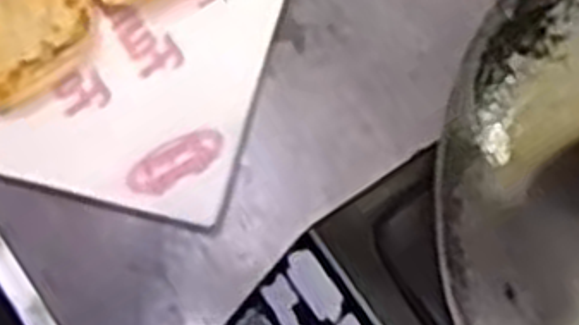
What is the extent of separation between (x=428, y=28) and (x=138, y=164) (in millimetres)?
177

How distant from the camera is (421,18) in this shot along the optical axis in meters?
0.701

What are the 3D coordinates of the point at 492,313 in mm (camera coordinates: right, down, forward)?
(81, 60, 502)

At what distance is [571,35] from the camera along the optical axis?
54.5cm

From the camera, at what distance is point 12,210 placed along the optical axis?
2.224 feet

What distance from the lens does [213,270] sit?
0.665 m

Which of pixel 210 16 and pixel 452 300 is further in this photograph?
pixel 210 16

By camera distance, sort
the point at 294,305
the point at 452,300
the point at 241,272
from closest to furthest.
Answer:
1. the point at 452,300
2. the point at 294,305
3. the point at 241,272

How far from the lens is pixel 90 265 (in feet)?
2.214

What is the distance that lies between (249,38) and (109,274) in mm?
149

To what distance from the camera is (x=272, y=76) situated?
0.695m

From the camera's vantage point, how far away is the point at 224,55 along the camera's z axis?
2.281 ft

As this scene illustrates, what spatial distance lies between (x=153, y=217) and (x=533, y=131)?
227 millimetres

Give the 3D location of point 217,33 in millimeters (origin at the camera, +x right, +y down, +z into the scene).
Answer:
(-40, -72, 701)

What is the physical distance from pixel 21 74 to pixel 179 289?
0.467 feet

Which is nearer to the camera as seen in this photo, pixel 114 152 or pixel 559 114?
pixel 559 114

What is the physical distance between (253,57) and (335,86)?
1.91 inches

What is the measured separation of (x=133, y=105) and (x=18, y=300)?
11.8cm

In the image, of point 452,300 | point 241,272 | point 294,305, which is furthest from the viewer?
point 241,272

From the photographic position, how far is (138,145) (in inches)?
26.80

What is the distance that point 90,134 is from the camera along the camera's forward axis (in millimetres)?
684

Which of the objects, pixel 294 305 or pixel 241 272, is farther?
pixel 241 272

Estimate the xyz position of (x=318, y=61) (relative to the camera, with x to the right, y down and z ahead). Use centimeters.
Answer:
(1.6, -5.7, 70.1)
